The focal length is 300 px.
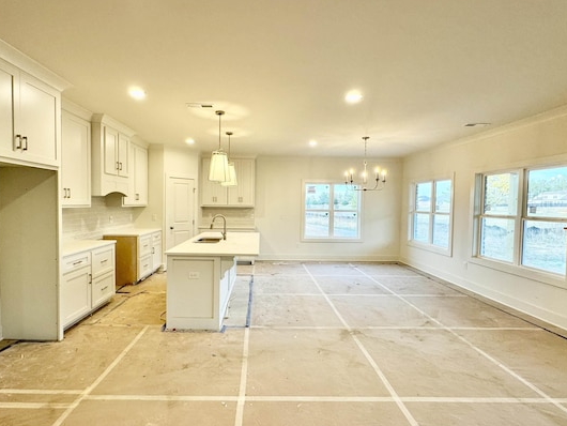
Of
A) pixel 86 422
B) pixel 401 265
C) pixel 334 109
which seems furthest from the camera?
pixel 401 265

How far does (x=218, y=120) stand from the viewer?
13.4 ft

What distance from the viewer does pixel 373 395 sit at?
7.47 ft

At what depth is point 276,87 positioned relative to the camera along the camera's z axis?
2.93 meters

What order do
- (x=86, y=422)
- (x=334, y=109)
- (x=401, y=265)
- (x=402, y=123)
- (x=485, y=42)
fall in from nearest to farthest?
(x=86, y=422), (x=485, y=42), (x=334, y=109), (x=402, y=123), (x=401, y=265)

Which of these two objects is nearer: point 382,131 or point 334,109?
point 334,109

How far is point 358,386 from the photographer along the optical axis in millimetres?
2375

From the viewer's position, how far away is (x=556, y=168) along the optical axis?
13.0 ft

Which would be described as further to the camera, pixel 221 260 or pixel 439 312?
pixel 439 312

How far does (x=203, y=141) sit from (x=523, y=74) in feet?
14.8

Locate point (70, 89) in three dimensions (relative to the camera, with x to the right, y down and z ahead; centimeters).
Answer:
(-221, -128, 297)

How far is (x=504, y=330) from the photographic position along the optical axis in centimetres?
358

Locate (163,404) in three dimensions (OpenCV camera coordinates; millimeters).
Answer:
(-845, 1330, 2050)

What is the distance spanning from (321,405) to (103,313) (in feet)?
9.57

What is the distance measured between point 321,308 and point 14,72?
156 inches

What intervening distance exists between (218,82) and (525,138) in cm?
406

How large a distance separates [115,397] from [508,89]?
4330mm

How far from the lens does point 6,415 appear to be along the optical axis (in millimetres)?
1842

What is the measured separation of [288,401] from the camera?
214 cm

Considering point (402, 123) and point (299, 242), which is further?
point (299, 242)

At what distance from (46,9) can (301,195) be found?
5942mm

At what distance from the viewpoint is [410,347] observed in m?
3.07

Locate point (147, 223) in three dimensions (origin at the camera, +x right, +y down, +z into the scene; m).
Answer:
(-2.69, 0.20, 5.74)
